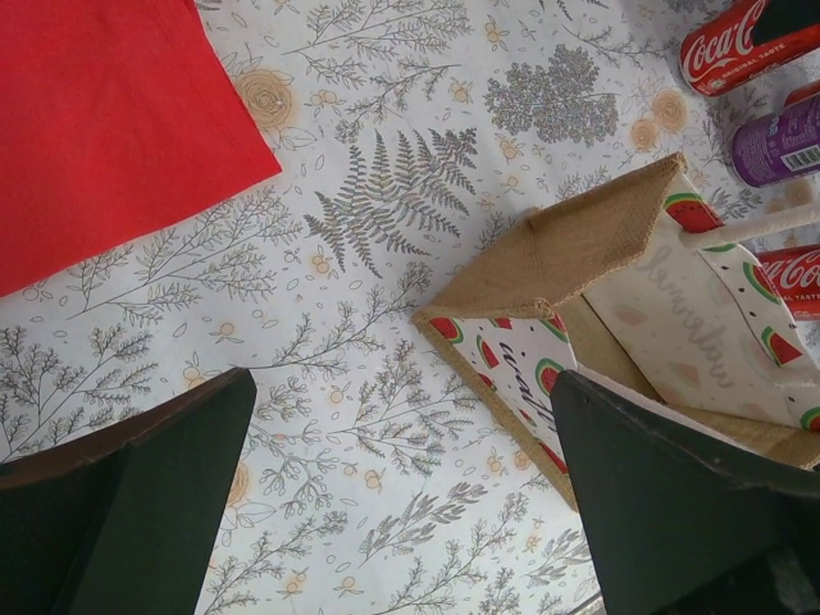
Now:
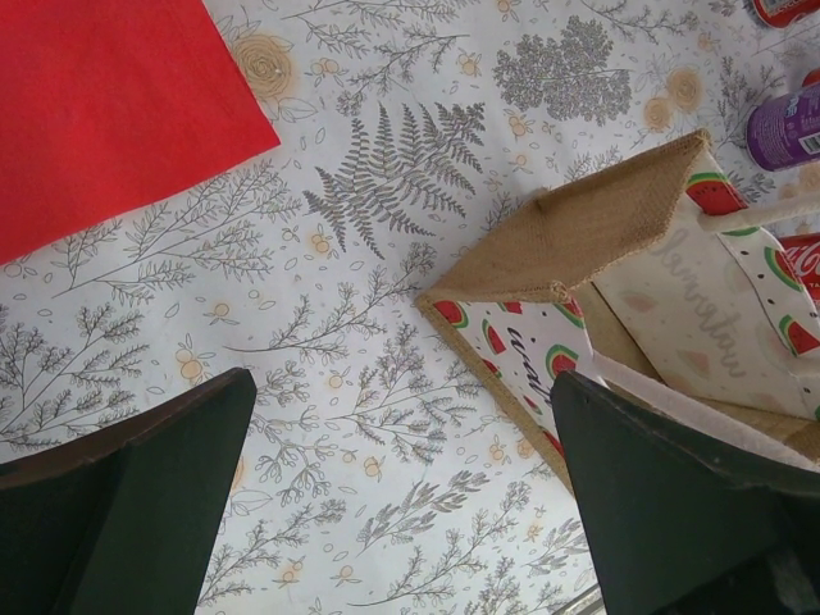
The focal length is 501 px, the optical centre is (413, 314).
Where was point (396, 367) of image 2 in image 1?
[395, 382]
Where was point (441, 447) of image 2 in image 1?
[439, 460]
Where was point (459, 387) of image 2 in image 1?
[456, 401]
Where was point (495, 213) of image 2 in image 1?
[488, 232]
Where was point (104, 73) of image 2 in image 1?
[117, 109]
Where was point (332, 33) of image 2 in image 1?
[330, 67]
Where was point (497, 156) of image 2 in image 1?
[489, 178]
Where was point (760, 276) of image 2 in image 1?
[741, 289]
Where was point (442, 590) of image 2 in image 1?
[443, 600]
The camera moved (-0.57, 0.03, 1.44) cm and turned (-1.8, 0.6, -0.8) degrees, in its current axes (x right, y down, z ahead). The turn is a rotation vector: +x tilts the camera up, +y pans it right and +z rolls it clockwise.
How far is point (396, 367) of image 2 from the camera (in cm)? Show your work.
Same point in image 1: (395, 382)
Lens distortion: small
With the camera's turn undone = (395, 382) rotated by (1.8, -0.6, 0.8) degrees = (389, 366)
Parallax in x = 389 − 396 = -7 px, too small to triangulate
Depth ≈ 36.1 cm
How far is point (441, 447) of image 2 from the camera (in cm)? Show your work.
Same point in image 1: (439, 460)
Lens distortion: small
With the camera's turn undone = (439, 460) rotated by (1.8, -0.6, 0.8) degrees = (432, 443)
Parallax in x = 432 − 441 = -9 px, too small to triangulate
Depth ≈ 37.3 cm
